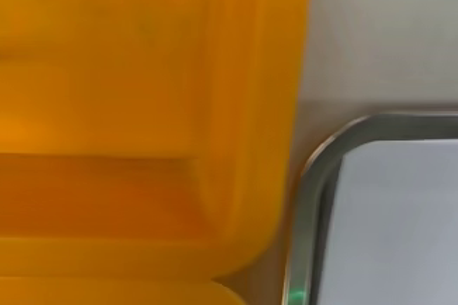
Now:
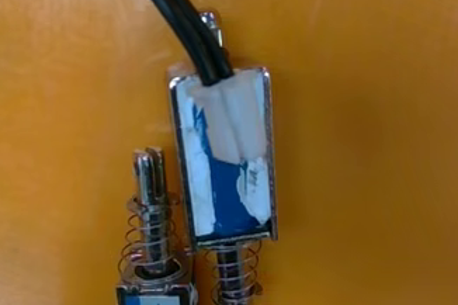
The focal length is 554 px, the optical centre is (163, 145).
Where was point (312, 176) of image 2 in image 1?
out of view
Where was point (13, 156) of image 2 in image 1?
out of view
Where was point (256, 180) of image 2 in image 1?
out of view
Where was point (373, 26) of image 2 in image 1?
out of view
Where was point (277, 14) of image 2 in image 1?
out of view
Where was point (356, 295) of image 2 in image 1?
out of view
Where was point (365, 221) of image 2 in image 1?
out of view
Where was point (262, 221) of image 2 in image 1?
out of view
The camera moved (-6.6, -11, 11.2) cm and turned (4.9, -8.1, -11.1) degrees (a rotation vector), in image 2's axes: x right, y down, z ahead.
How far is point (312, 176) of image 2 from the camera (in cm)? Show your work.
In image 1: out of view, so can't triangulate
Depth ≈ 10.4 cm
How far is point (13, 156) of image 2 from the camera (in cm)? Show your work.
In image 1: out of view, so can't triangulate
Depth ≈ 10.9 cm
